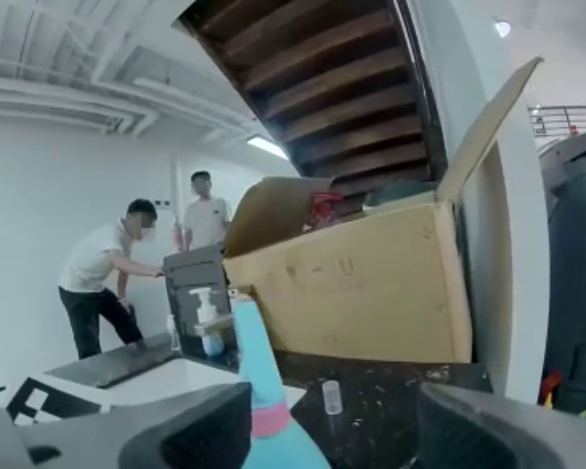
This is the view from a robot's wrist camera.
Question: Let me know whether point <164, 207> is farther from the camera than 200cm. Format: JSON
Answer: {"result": true}

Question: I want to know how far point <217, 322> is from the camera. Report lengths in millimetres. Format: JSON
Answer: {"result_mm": 467}

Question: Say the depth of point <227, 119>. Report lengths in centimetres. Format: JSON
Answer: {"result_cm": 254.9}

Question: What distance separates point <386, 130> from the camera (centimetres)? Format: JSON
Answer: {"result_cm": 183.3}

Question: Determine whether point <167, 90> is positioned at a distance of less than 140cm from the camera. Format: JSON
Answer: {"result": false}

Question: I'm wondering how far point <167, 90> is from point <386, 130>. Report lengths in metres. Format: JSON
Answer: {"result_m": 1.819}

